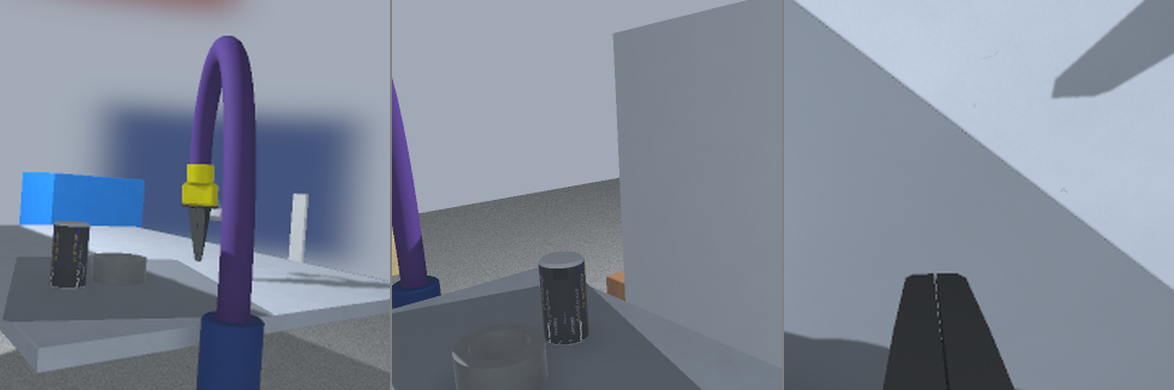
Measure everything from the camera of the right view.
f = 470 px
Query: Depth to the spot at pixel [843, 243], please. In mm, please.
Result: Depth: 158 millimetres.
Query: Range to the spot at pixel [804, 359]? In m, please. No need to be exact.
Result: Depth: 0.19 metres.
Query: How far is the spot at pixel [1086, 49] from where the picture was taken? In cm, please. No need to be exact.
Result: Depth: 14 centimetres.
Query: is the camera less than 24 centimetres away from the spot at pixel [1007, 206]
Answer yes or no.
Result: yes
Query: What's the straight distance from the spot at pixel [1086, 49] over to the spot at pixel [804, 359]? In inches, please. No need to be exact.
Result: Close to 6 inches.
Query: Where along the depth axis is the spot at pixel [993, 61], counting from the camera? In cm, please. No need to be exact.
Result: 13 centimetres or so.
